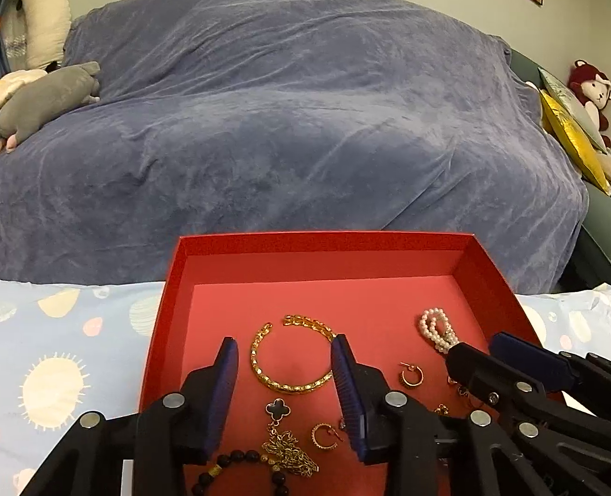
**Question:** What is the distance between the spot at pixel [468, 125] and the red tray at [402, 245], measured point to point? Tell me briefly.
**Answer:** Straight line: 78 centimetres.

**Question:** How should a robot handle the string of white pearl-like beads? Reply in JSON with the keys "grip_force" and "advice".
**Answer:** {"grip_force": "gentle", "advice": "Pinch the strand lightly and lift it slowly so it doesn't snag on nearby jewellery."}

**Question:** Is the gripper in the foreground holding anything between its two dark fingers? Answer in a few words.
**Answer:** No, it isn't gripping anything

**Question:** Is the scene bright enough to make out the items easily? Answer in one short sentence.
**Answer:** Yes, the scene is well lit and the main items are easy to see.

